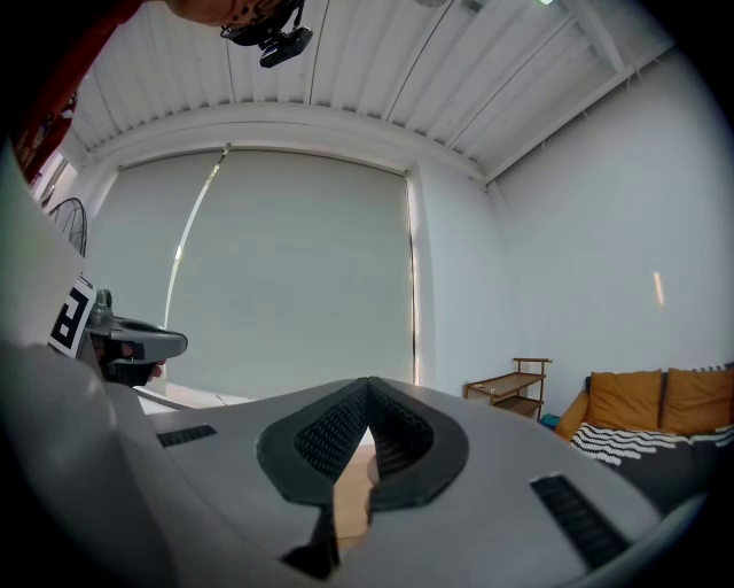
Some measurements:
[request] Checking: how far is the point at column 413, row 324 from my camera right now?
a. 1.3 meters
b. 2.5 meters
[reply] a.
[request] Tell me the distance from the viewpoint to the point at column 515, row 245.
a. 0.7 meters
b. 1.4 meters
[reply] b.
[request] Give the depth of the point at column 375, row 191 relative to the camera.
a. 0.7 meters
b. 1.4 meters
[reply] b.
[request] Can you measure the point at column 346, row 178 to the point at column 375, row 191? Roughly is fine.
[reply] 0.3 meters
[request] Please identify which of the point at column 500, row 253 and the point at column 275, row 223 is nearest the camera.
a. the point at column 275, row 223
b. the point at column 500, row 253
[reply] a.
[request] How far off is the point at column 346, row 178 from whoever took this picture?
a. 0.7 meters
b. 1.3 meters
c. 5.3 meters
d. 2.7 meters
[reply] b.
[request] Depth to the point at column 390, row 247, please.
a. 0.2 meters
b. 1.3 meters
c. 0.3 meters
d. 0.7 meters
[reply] b.
